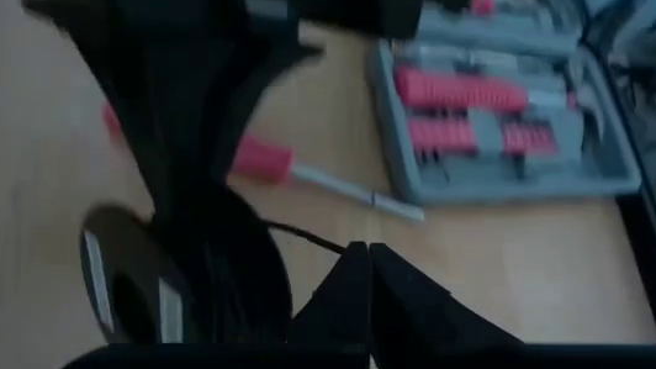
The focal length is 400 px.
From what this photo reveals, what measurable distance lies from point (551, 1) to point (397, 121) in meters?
0.223

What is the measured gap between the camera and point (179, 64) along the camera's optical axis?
0.104 meters

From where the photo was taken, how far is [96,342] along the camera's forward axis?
16.0cm

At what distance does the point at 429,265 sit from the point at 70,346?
0.178 metres

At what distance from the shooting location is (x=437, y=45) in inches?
10.50

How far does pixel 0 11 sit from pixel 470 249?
279mm

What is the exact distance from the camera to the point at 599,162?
29.8cm

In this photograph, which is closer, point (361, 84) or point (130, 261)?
point (130, 261)

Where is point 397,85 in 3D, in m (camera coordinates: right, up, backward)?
(0.042, 0.060, -0.244)

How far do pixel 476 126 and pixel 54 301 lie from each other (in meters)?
0.241

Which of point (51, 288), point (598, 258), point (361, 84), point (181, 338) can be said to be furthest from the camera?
point (598, 258)

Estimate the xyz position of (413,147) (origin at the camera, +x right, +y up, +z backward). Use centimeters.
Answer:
(4.9, 2.1, -22.9)

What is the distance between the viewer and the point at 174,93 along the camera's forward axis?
109mm

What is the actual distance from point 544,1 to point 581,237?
197mm

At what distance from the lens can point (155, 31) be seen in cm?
9.0

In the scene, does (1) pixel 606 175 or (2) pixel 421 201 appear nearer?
(2) pixel 421 201

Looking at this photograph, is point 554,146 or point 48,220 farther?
point 554,146

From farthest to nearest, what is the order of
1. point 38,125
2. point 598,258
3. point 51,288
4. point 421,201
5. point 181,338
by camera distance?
point 598,258
point 421,201
point 38,125
point 51,288
point 181,338

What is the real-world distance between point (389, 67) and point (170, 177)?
15.7cm

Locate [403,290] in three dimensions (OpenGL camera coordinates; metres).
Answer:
(0.014, -0.020, -0.075)

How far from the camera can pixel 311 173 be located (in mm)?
218

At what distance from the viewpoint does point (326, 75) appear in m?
0.250

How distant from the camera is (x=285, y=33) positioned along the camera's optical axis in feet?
0.380
